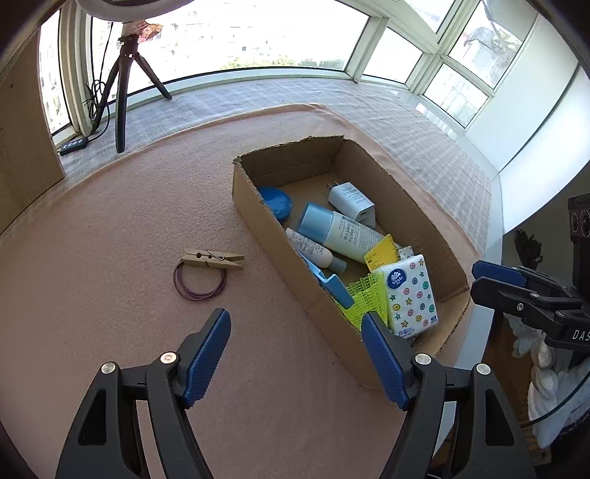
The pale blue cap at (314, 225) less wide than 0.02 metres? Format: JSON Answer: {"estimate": false}
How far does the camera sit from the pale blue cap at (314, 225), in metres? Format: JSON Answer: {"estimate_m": 0.228}
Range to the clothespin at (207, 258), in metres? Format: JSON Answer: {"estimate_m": 0.201}
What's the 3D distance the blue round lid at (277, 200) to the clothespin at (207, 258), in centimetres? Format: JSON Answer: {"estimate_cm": 9.8}
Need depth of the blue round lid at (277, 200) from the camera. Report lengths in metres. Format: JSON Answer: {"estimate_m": 0.244}
